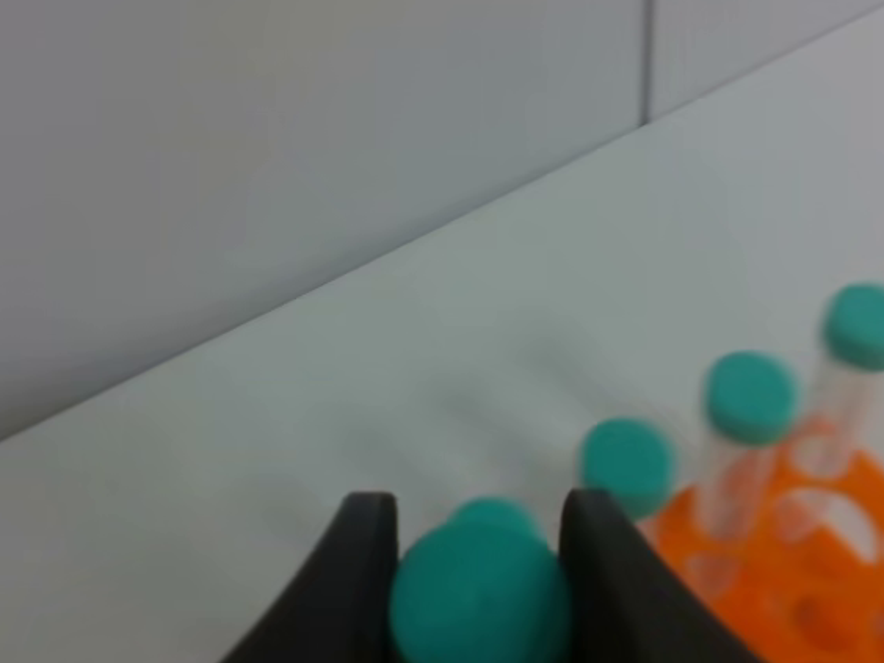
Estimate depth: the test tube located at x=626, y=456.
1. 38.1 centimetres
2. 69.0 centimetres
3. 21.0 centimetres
3
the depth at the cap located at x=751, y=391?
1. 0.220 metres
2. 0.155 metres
1
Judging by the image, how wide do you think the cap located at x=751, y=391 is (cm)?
2.0 centimetres
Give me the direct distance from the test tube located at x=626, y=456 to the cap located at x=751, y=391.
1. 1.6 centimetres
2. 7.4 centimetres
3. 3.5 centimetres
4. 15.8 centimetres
3
